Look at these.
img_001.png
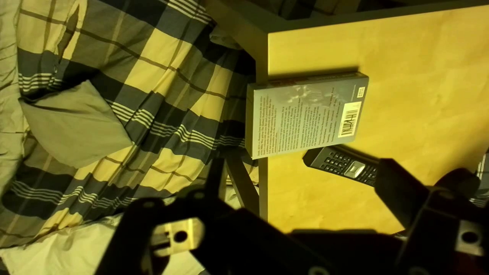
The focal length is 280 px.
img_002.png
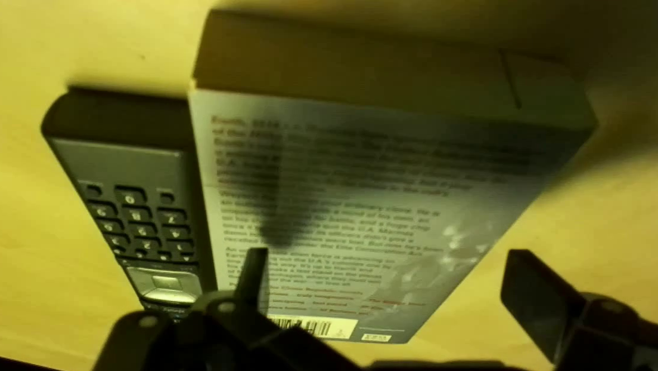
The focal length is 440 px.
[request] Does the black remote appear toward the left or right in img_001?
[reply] Right
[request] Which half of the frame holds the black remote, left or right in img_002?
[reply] Left
